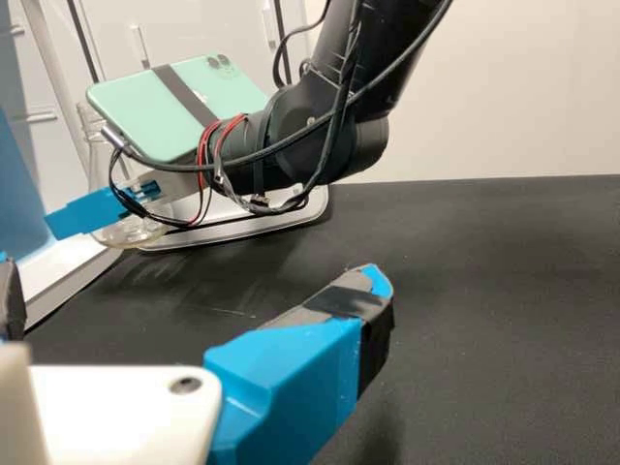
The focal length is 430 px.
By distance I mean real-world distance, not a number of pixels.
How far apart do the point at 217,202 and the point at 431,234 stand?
254 millimetres

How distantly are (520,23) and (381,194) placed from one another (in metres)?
0.263

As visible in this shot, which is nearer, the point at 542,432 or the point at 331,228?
the point at 542,432

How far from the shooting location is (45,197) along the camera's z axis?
49.5 centimetres

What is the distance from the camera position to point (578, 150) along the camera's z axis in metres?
0.576

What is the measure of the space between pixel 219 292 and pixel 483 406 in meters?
0.264

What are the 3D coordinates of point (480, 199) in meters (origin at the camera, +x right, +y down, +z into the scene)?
(0.222, -0.045, 0.559)

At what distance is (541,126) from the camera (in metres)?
0.573

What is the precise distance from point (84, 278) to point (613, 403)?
474 mm

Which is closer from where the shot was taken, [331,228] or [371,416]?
[371,416]

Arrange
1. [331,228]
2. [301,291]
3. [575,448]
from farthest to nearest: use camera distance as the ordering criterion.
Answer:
1. [331,228]
2. [301,291]
3. [575,448]

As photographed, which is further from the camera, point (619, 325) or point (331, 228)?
point (331, 228)

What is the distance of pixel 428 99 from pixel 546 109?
0.147 m

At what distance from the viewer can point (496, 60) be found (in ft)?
1.802

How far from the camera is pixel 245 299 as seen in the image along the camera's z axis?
41.9 centimetres

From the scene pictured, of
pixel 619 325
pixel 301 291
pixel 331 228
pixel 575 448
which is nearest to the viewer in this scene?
pixel 575 448

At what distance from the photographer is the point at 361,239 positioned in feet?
1.641

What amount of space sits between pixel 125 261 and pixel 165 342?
194mm

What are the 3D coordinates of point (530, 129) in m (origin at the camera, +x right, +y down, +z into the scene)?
(0.293, -0.138, 0.577)

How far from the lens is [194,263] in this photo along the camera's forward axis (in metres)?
0.504

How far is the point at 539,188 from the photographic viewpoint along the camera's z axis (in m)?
0.568

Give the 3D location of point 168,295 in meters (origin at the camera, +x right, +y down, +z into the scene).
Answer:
(-0.143, 0.063, 0.445)

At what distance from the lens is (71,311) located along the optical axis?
44.5 cm
